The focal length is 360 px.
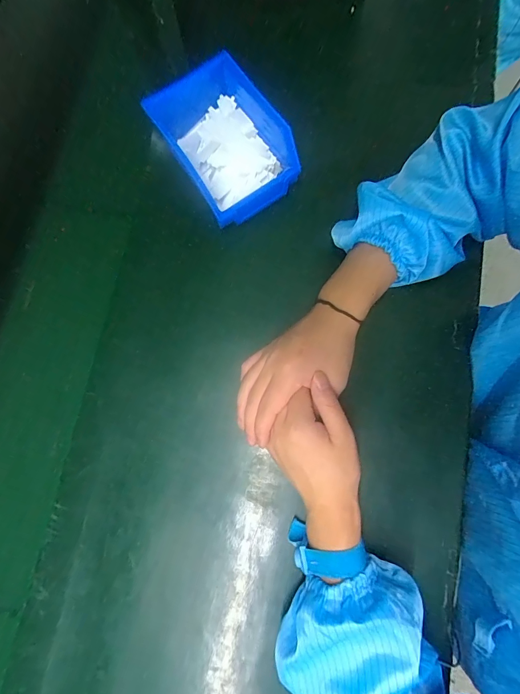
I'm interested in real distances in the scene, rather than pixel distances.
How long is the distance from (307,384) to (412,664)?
0.208 m

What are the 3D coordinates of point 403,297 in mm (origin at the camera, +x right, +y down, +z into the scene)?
(147, -51, 366)

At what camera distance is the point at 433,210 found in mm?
326

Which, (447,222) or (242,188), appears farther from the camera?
(242,188)

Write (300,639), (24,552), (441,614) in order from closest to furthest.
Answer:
(300,639), (441,614), (24,552)

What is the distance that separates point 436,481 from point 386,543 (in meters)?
0.075

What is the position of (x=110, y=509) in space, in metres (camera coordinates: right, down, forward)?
(-0.149, 0.162, 0.356)

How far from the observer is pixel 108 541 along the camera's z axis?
1.143 ft

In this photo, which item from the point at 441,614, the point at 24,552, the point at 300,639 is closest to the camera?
the point at 300,639

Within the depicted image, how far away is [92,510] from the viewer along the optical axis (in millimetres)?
356

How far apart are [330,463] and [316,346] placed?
0.101 meters

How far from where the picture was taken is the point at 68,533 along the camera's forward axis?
1.160ft

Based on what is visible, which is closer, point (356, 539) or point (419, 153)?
point (356, 539)

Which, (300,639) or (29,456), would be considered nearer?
(300,639)

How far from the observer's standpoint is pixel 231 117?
1.307 ft

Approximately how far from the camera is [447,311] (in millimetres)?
364

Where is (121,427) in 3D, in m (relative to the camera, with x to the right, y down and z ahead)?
(-0.144, 0.084, 0.372)

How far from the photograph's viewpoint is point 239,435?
0.364 metres

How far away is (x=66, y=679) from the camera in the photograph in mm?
328

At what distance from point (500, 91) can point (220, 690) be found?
122.7 centimetres

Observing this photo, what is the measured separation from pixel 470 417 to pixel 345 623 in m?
0.220

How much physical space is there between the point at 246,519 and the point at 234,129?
41.0 centimetres

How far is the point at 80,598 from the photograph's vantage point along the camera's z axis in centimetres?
33.9
